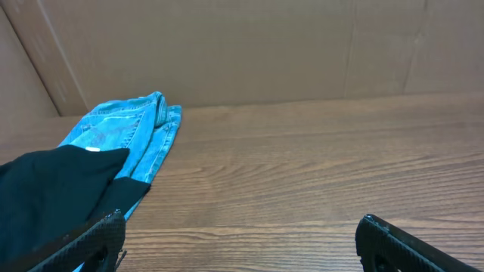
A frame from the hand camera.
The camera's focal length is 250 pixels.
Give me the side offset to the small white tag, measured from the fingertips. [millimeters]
Roughly 260 mm left for the small white tag.
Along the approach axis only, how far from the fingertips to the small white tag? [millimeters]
304 mm.
